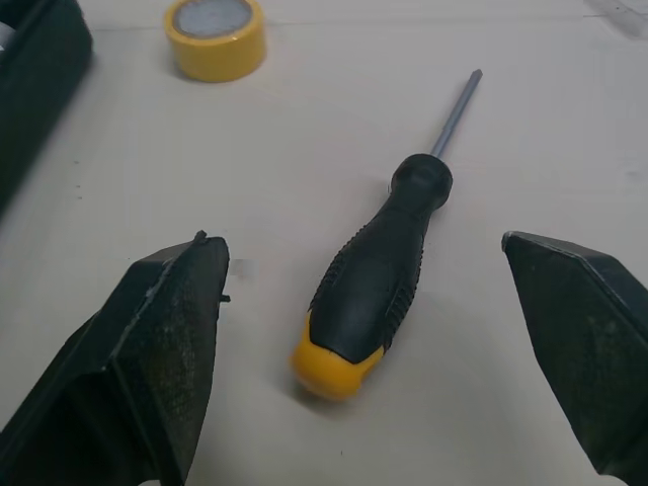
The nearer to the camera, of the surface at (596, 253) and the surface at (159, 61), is the surface at (596, 253).
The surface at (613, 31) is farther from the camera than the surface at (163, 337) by 6 inches.
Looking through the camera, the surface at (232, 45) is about 7 inches away.
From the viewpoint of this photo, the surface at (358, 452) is 4 inches away.
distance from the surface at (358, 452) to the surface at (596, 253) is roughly 3 inches
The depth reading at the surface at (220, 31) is 7 inches.
